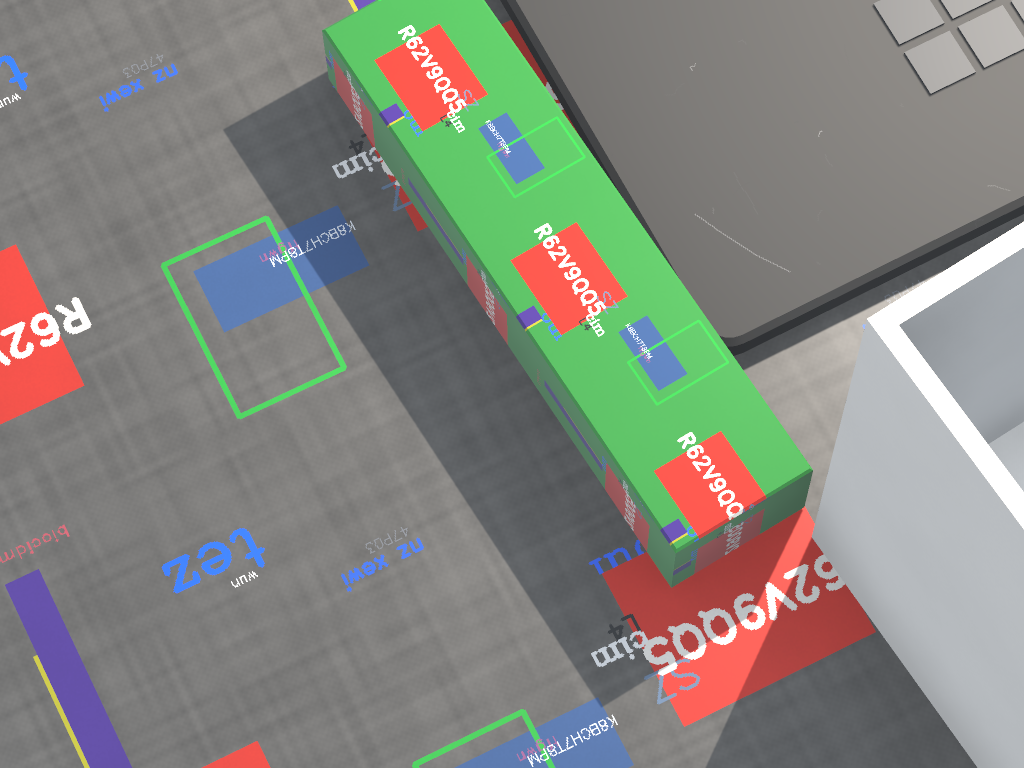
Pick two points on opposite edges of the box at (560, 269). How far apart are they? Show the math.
True span ≈ 5.3 cm
Endpoints: (490, 317), (636, 219)
Span in the image = √((636 − 490)² + (317 − 219)²) = 176 px
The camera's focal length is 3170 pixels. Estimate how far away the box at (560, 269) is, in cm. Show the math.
Depth = focal length × true span / span in the image = 3170 × 5.3 / 176 = 95.5 cm
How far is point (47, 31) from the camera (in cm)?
99.3
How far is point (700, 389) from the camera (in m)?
0.91
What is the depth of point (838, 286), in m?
0.95
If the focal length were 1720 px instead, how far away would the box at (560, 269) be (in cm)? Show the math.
Depth = focal length × true span / span in the image = 1720 × 5.3 / 176 = 51.8 cm
